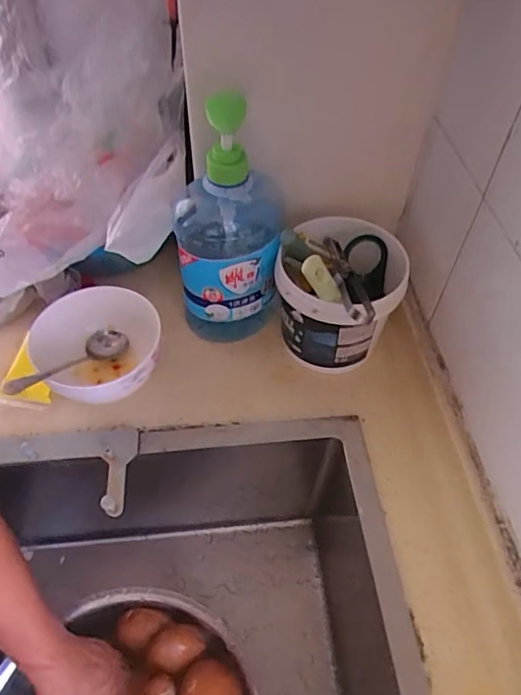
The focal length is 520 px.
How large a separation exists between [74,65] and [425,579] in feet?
2.02

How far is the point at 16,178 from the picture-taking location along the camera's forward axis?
0.55 meters

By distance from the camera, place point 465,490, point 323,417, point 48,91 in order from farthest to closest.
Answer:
point 48,91 > point 323,417 > point 465,490

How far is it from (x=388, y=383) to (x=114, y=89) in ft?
1.36

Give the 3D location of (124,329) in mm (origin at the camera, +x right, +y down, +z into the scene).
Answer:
(-149, -20, 563)

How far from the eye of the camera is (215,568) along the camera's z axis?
63.2 cm

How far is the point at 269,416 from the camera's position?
1.725ft

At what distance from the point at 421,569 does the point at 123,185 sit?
50.9 cm

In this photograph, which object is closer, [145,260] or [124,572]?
[145,260]

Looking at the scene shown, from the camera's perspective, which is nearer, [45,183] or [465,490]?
[465,490]

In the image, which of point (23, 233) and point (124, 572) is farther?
point (124, 572)

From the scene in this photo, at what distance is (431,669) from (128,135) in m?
0.59

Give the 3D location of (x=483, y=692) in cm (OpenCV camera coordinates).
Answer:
(16.7, 25.8, 38.7)

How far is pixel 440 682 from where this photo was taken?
0.39 metres

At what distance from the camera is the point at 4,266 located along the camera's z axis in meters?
0.53

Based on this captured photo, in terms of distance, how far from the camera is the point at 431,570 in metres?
0.44

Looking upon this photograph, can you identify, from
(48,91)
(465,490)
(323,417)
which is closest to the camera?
(465,490)

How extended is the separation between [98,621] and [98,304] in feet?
1.08

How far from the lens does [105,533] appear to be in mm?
633

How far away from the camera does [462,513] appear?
17.61 inches

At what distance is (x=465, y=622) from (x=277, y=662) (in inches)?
9.55

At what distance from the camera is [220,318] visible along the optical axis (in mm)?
550

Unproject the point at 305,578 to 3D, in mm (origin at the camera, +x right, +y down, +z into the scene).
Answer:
(55, 278, 622)
